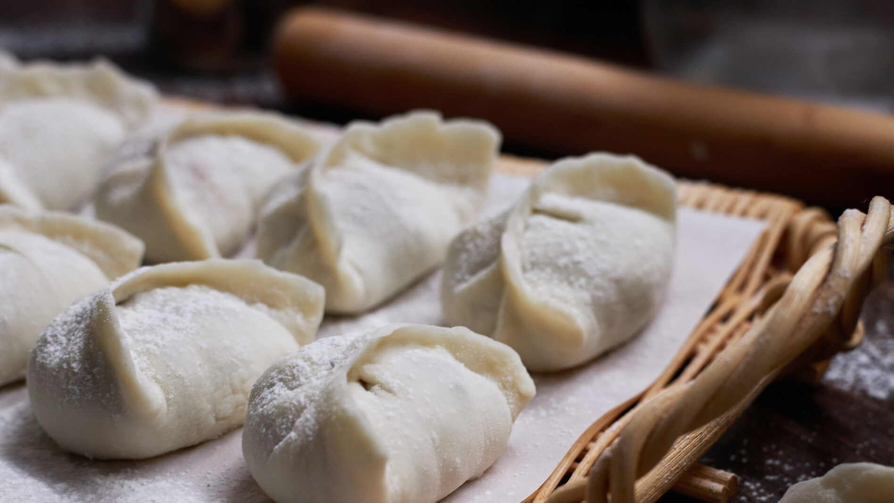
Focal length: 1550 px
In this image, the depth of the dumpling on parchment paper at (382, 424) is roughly 32 cm.
